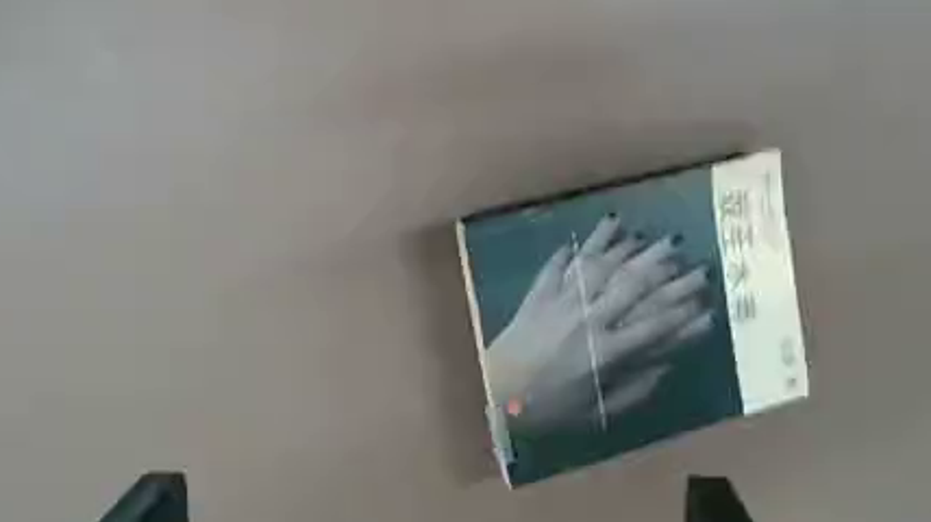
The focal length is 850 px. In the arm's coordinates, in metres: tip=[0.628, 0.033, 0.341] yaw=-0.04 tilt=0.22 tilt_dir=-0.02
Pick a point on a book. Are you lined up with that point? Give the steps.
Book: pixel (631, 318)
Spot straight below the gripper: (355, 234)
Gap right in the image ≈ 0.162 m
Gap up in the image ≈ -0.054 m
Image right, in the arm's axes = (cos(yaw), sin(yaw)) = (cos(-0.04), sin(-0.04)) = (0.999, -0.040)
Image up, in the arm's axes = (-sin(yaw), cos(yaw)) = (0.040, 0.999)
Move = gap right · image right + gap up · image up = 0.162 · (0.999, -0.040) + (-0.054) · (0.040, 0.999) = (0.160, -0.060) m
Target = tip + move = (0.628, 0.033) + (0.160, -0.060) = (0.788, -0.027) m
Length of the move = √(0.160² + (-0.060)²) = 0.171 m
Lined up (within 0.02 m)? 0.171 ≥ 0.02, so no
